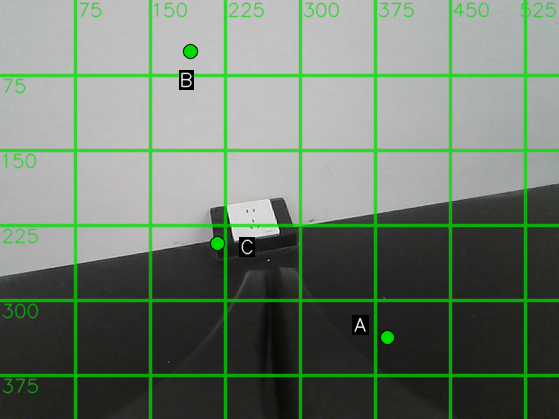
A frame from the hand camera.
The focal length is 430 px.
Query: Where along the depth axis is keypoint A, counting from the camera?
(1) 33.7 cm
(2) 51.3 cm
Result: (2) 51.3 cm
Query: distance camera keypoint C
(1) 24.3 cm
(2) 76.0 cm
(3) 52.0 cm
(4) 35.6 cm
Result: (2) 76.0 cm
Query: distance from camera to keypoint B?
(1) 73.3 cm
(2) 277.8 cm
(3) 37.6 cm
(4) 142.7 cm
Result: (1) 73.3 cm
